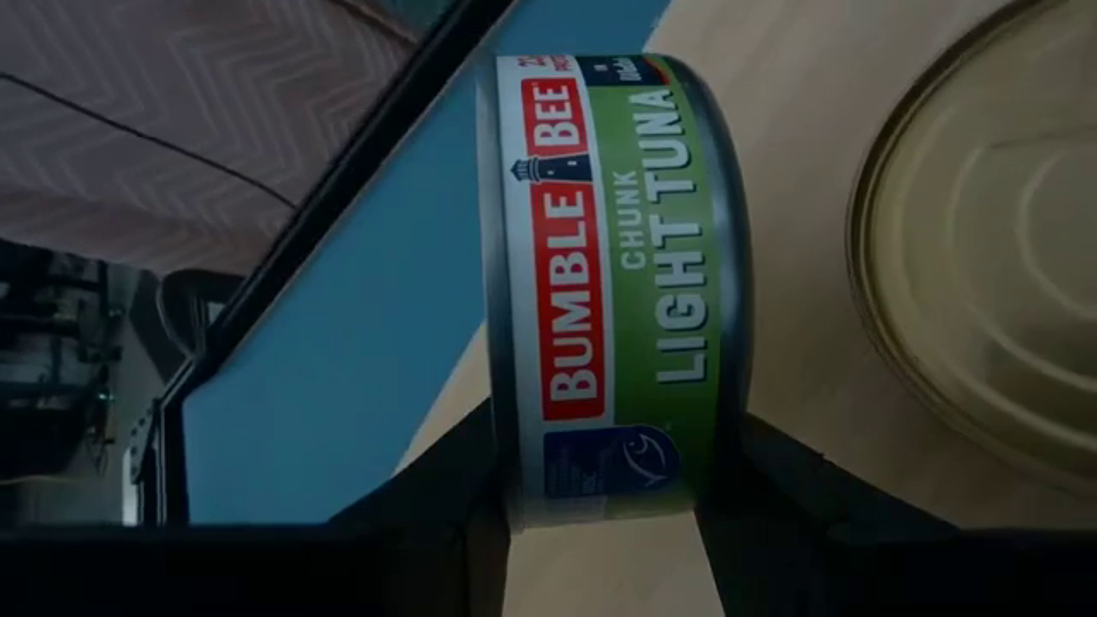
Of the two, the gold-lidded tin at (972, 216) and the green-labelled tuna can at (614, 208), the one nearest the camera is the green-labelled tuna can.
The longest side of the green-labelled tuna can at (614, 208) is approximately 7.1cm.
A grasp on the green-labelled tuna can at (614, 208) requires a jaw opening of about 3.5cm.
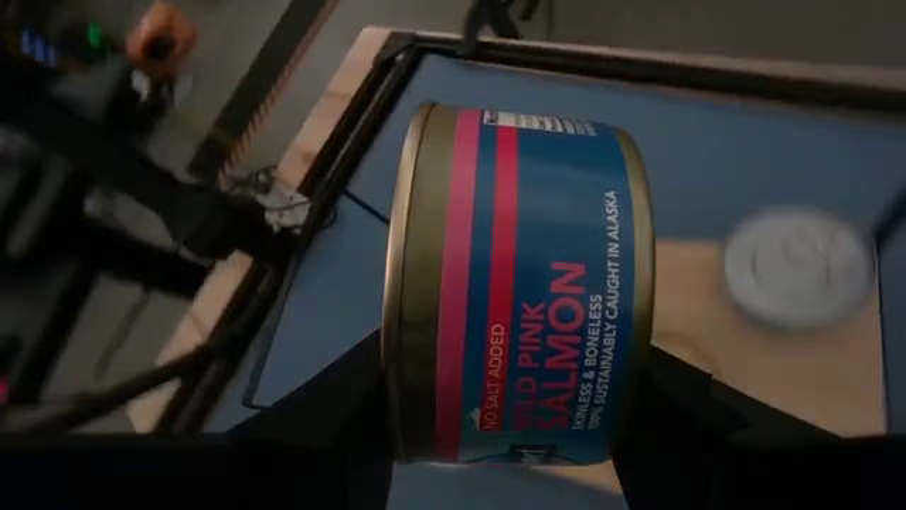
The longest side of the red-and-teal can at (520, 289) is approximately 6.6cm.
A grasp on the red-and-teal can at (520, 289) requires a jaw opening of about 4.4cm.
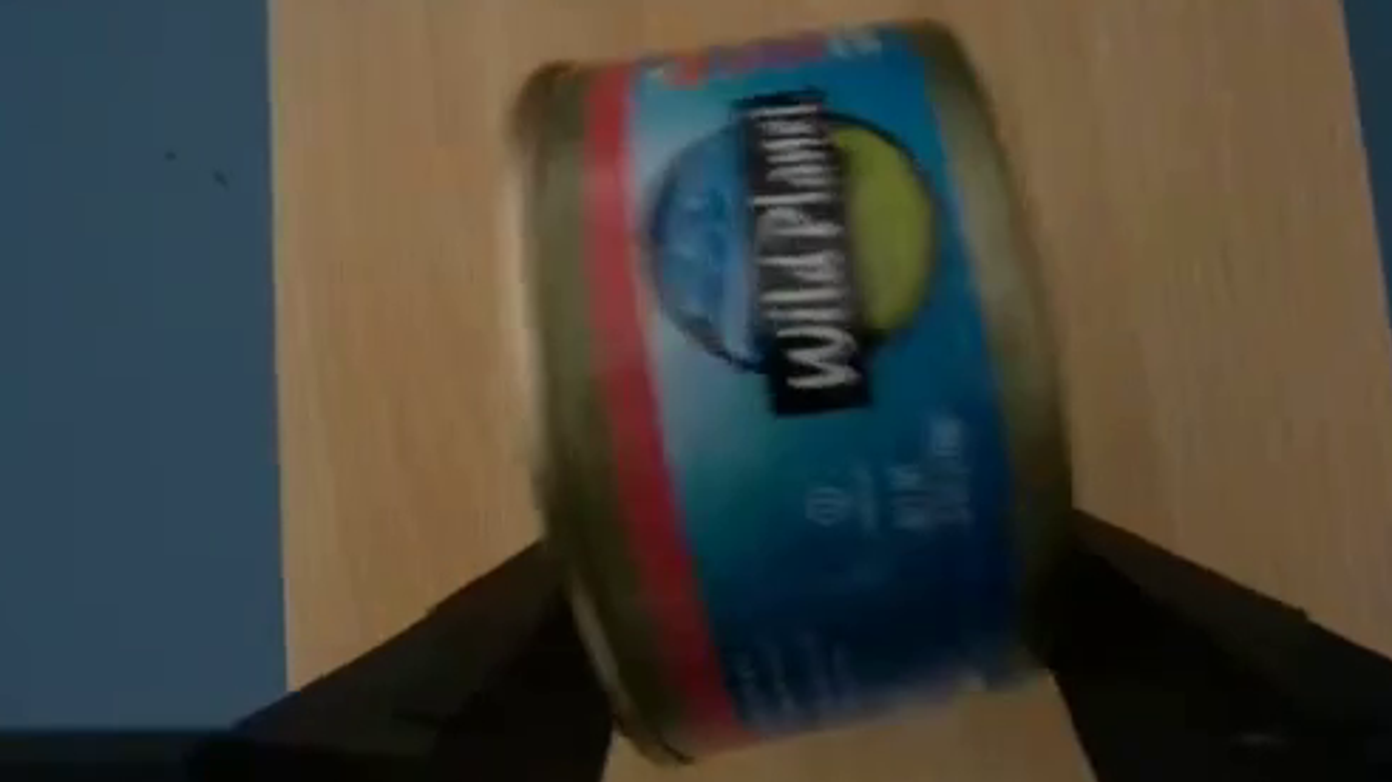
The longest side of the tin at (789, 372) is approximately 6.2cm.
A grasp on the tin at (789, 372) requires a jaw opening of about 4.3cm.
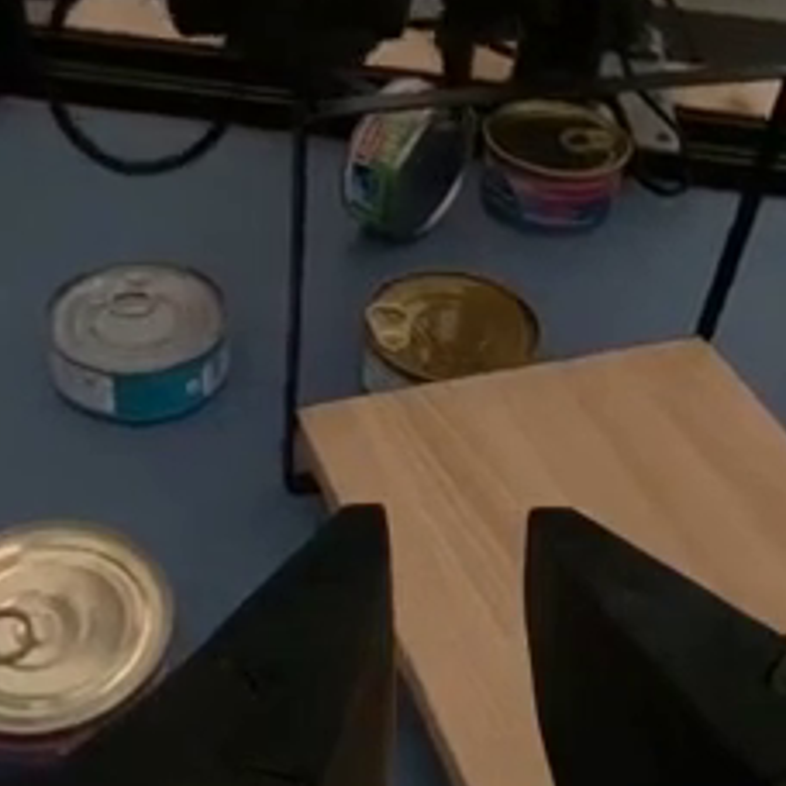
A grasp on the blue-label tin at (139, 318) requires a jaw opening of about 7.6cm.
